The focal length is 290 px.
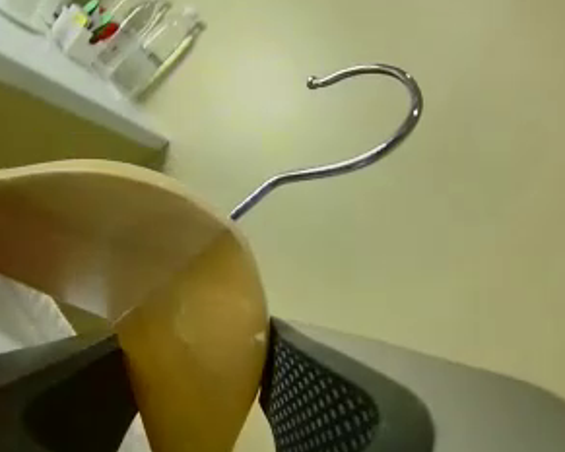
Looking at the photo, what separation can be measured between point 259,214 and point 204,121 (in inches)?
7.49

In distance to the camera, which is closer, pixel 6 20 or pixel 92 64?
pixel 6 20

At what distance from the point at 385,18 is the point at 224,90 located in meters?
0.301

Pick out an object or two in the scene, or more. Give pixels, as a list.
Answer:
- wooden hanger (65, 220)

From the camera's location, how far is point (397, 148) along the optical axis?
0.412 metres

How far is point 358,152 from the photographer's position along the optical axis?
0.423 m

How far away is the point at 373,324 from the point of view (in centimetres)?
41.7

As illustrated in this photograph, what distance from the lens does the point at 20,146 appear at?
0.262m

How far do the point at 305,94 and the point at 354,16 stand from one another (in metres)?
0.166

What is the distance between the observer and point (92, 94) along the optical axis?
311mm

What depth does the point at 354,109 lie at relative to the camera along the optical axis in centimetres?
42.4

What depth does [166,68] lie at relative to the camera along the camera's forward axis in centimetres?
48.8

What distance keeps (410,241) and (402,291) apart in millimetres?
68

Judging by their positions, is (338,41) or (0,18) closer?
(0,18)

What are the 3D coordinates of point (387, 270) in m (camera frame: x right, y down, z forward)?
(0.143, 0.062, 0.415)

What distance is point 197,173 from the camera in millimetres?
471

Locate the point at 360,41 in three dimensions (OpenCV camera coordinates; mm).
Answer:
(139, -287, 422)

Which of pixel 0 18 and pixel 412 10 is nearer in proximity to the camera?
pixel 0 18
